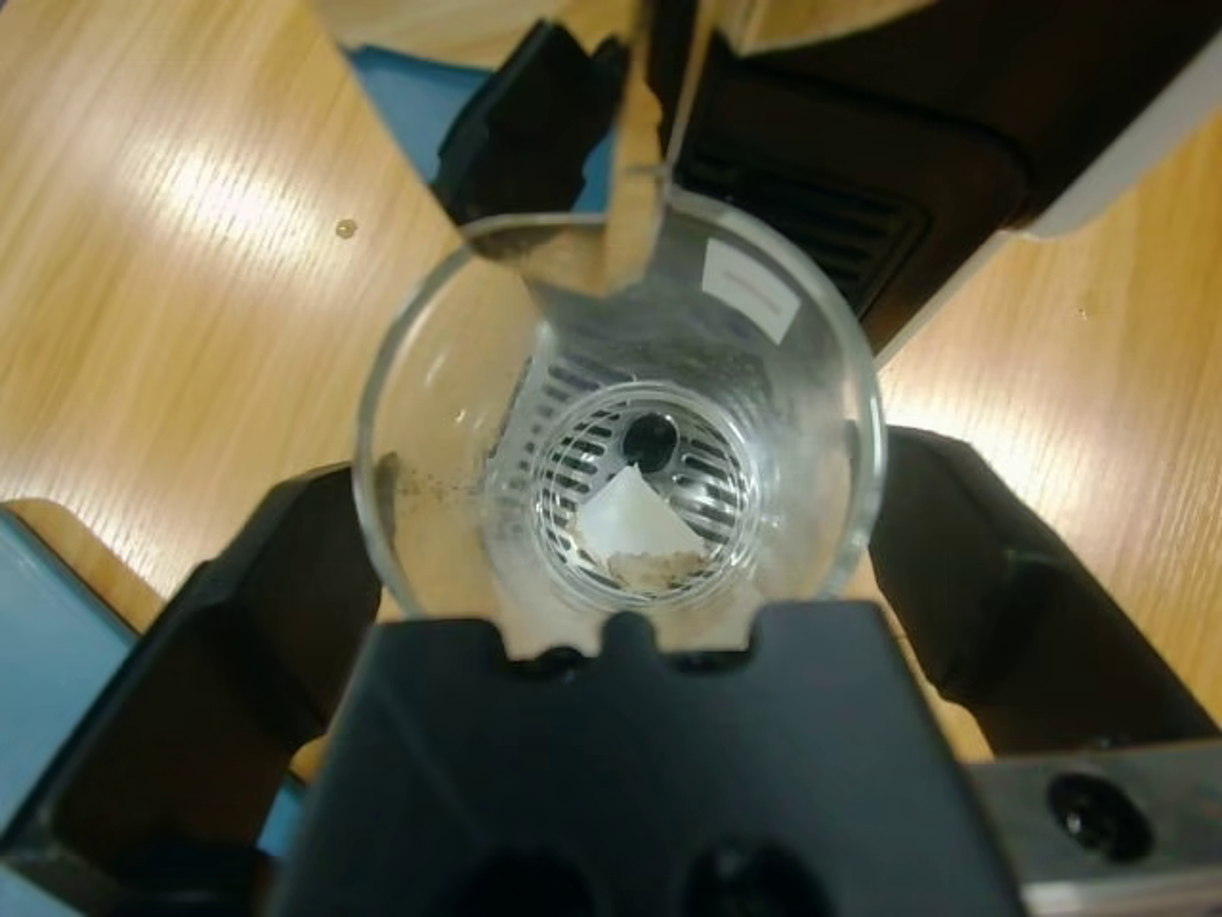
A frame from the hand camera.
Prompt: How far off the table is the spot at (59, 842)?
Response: Its height is 136 mm.

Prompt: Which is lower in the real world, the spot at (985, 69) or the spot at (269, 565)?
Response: The spot at (269, 565) is lower.

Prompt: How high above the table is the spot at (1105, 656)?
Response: Its height is 113 mm.

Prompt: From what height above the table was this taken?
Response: It's 184 mm up.

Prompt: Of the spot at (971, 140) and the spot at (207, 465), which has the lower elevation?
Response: It's the spot at (207, 465).

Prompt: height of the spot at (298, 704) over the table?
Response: Its height is 103 mm.

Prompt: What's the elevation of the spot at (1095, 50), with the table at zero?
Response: It's 140 mm up.

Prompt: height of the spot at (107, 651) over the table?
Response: Its height is 0 mm.

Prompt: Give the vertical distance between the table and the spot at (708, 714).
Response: It's 133 mm up.

